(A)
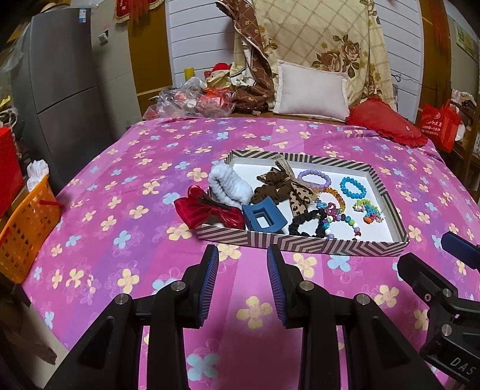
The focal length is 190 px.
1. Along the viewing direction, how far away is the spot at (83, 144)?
92.8 cm.
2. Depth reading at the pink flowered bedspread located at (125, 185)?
41.4 cm.
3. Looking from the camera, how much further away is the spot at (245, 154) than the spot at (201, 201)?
15.4 cm.
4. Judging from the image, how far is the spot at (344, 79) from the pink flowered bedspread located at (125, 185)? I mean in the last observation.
119.0 cm.
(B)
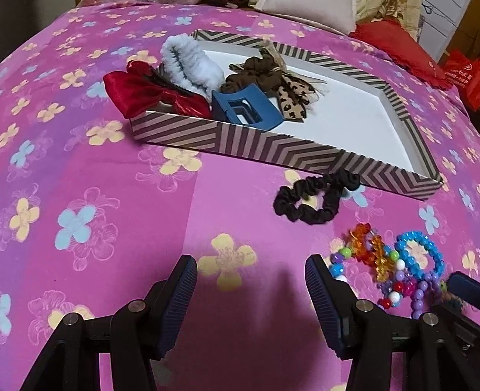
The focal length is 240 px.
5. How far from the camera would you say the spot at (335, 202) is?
18.9 cm.
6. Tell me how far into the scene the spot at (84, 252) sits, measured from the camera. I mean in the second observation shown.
14.2 cm.
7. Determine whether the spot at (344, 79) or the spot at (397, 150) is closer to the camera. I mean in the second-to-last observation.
The spot at (397, 150).
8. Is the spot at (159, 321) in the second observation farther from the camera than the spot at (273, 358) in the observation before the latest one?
No.
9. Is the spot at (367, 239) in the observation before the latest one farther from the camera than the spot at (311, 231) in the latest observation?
Yes.
